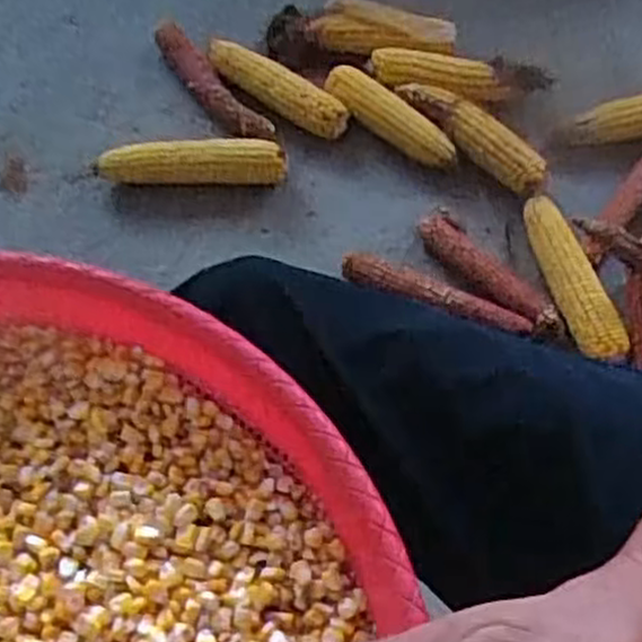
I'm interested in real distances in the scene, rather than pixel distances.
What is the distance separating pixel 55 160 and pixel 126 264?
17.3cm

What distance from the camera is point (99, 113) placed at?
1.052 meters

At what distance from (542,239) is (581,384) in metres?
0.489

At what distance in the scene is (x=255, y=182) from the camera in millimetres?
986

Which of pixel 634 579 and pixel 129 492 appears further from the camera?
pixel 129 492

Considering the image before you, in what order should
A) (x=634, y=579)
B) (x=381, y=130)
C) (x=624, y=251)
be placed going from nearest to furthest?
(x=634, y=579) → (x=624, y=251) → (x=381, y=130)

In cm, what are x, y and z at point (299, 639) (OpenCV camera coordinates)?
(-1.0, 14.6, 39.0)

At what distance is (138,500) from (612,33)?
104.4 cm

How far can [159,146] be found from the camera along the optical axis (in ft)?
3.201

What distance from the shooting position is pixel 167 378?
1.481 ft

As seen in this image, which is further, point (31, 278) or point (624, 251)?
point (624, 251)

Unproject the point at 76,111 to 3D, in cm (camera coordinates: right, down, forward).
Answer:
(-29.4, -25.2, 105.5)

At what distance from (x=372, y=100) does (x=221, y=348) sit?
64.1 centimetres

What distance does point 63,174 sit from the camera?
1017 mm

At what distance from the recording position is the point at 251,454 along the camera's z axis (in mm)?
437

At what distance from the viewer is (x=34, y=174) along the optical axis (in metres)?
1.013

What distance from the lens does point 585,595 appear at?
10.49 inches

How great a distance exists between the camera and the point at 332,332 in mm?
471

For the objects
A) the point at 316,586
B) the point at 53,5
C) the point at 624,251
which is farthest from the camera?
the point at 53,5

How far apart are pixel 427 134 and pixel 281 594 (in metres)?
0.700

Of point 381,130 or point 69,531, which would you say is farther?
point 381,130

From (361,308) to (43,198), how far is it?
63.3 cm

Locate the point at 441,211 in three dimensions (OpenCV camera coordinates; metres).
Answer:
(0.138, -0.125, 0.972)
